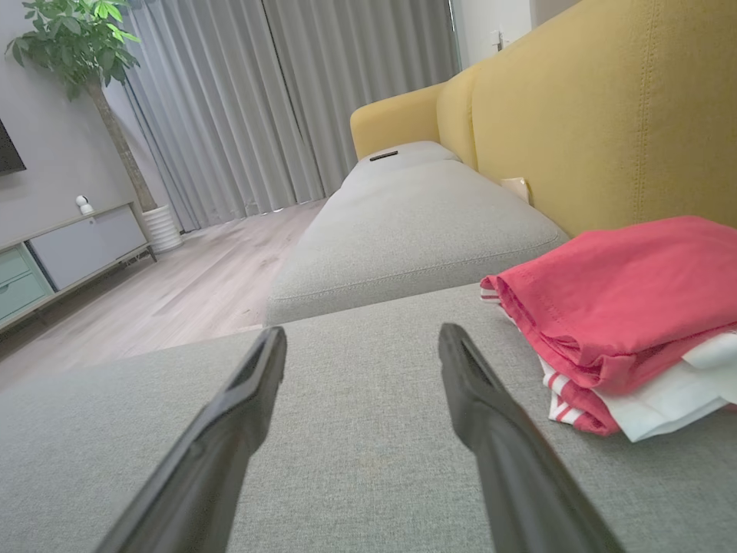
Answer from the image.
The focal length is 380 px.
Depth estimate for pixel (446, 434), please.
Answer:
It's about 22.8 centimetres away.
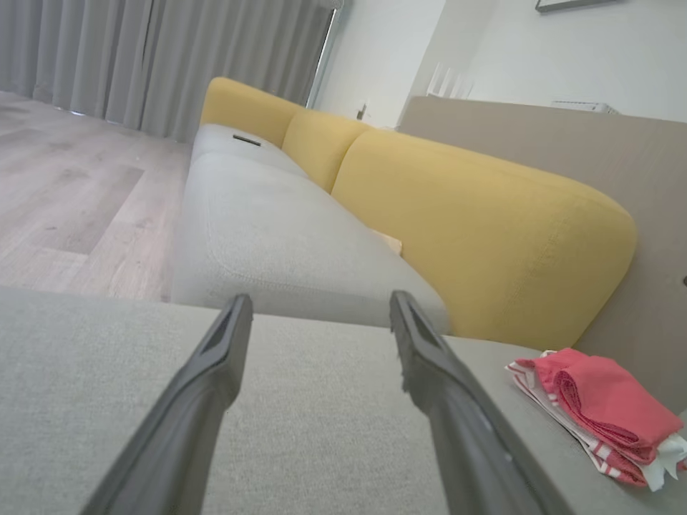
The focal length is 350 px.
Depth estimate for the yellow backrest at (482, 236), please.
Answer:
It's about 83.1 centimetres away.
